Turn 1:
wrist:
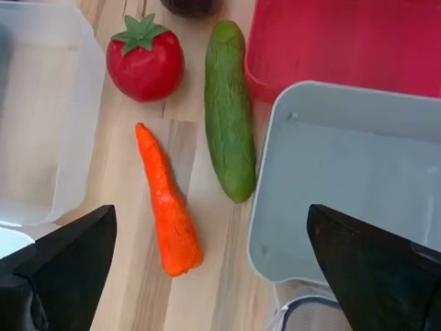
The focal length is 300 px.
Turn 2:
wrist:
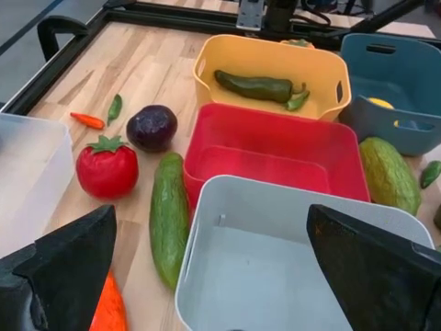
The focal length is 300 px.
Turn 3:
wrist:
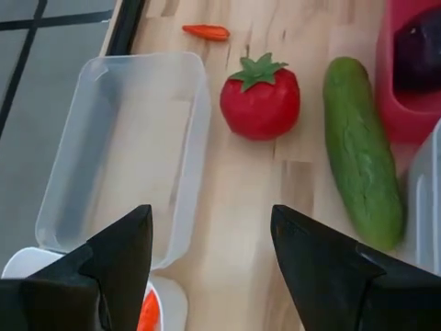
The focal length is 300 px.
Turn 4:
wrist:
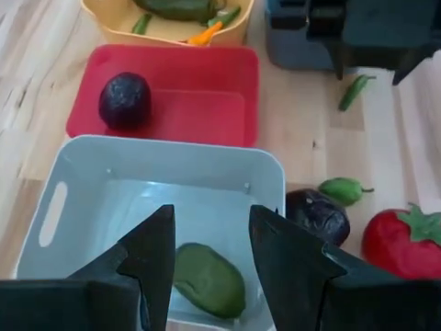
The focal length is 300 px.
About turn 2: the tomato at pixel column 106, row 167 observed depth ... 31.0 centimeters
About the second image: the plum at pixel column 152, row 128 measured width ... 5.9 centimeters
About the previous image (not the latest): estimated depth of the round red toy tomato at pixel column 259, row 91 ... 23.3 centimeters
